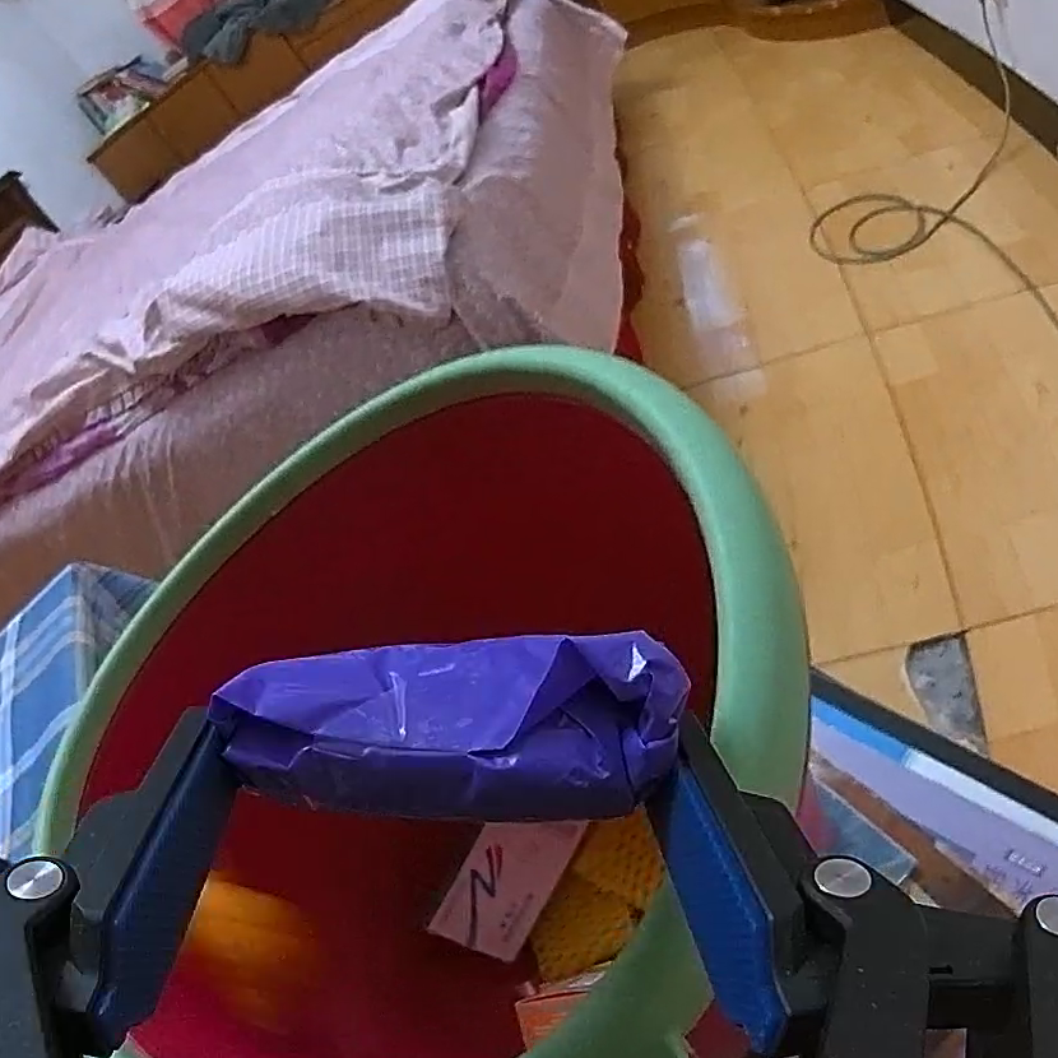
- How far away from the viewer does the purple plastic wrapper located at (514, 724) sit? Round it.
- 10 centimetres.
